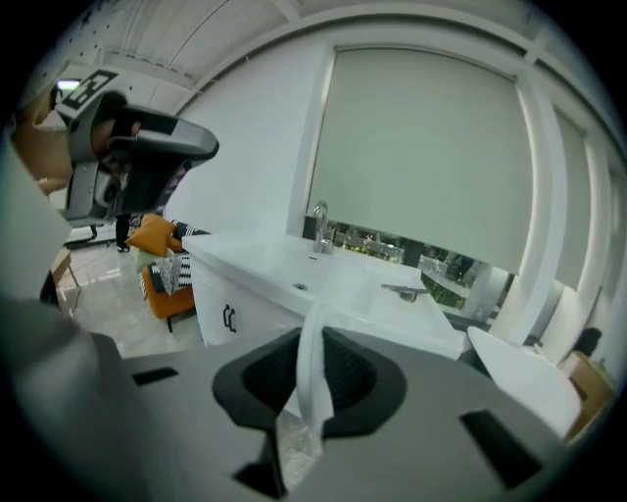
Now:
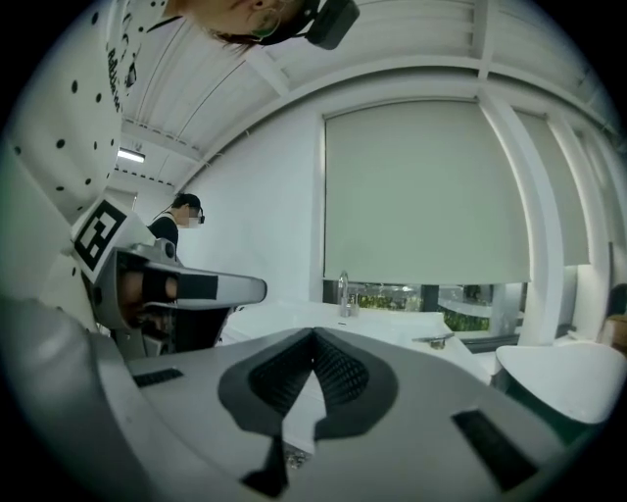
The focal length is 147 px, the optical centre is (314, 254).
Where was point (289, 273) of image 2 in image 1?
[269, 204]
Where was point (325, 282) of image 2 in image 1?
[307, 219]
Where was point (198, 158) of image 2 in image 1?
[190, 86]
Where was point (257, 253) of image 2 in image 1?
[240, 183]
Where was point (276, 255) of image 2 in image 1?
[259, 185]
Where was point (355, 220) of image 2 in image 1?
[349, 157]
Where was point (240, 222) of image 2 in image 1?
[226, 150]
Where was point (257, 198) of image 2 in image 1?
[246, 125]
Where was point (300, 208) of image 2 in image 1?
[290, 136]
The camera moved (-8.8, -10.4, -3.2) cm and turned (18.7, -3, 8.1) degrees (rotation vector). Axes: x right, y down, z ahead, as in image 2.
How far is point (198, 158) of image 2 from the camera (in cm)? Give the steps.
Match in image 1: (190, 86)
Lens distortion: too large to triangulate
Estimated depth ≈ 166.3 cm
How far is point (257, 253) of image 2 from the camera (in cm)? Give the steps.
Match in image 1: (240, 183)
Lens distortion: too large to triangulate
Estimated depth ≈ 115.1 cm
